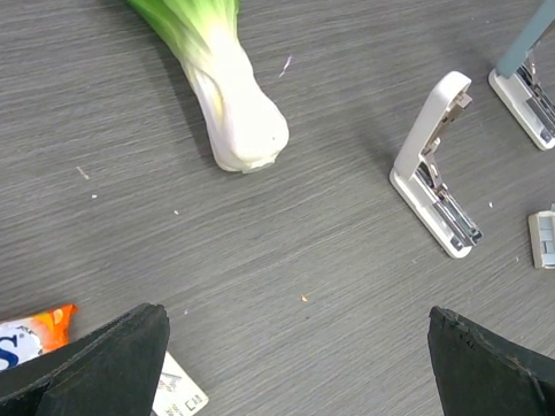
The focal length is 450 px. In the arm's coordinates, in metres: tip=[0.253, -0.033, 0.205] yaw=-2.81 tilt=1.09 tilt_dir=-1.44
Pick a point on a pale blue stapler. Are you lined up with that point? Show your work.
Pale blue stapler: at (514, 79)
Where the gripper would land if lowered straight down: (202, 330)
Offset right in the image ≈ 0.298 m
Offset up in the image ≈ 0.253 m
Image right, in the arm's axes = (cos(yaw), sin(yaw)) = (cos(-2.81), sin(-2.81)) = (-0.946, -0.326)
Image up, in the arm's axes = (-sin(yaw), cos(yaw)) = (0.326, -0.946)
Move = offset right · image right + offset up · image up = 0.298 · (-0.946, -0.326) + 0.253 · (0.326, -0.946) = (-0.199, -0.336) m
New position = tip + move = (0.253, -0.033) + (-0.199, -0.336) = (0.054, -0.369) m
Length of the move = √((-0.199)² + (-0.336)²) = 0.391 m
Lined up (within 0.02 m)? 0.391 ≥ 0.02, so no
